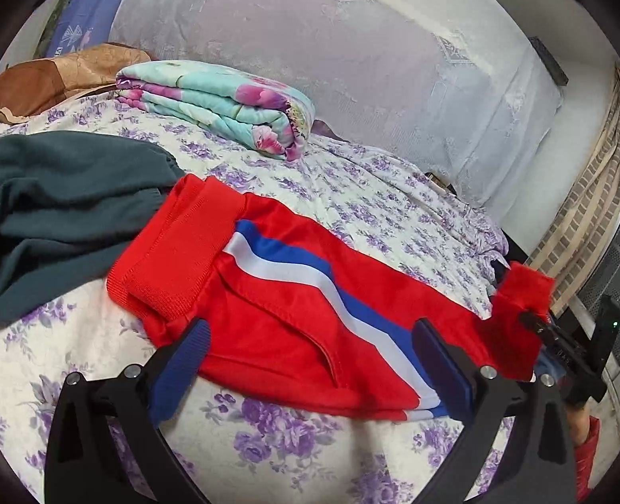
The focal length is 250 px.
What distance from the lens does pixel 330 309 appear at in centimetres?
15.5

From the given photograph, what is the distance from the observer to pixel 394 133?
0.750m

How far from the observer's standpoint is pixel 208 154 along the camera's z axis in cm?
29.6

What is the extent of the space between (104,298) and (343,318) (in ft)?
0.531

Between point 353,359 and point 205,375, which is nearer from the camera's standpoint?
point 205,375

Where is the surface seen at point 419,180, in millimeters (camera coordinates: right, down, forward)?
(383, -251, 766)

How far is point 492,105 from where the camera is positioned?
0.644 m

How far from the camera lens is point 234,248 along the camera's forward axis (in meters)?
0.145

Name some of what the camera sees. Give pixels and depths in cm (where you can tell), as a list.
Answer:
- dark green garment (65, 202)
- brown cushion (53, 82)
- folded floral blanket (216, 102): 35.7 cm
- floral bedsheet (352, 190)

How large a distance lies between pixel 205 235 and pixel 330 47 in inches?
31.56

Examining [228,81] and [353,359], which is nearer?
[353,359]

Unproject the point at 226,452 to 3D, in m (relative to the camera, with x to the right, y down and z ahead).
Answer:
(-0.035, 0.085, 0.073)

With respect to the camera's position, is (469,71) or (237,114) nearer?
(237,114)

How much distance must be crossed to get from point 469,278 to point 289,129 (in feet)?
1.746

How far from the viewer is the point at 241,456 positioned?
0.244 feet

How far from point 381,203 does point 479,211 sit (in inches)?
25.46

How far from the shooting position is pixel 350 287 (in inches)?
8.33

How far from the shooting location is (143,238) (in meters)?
0.116
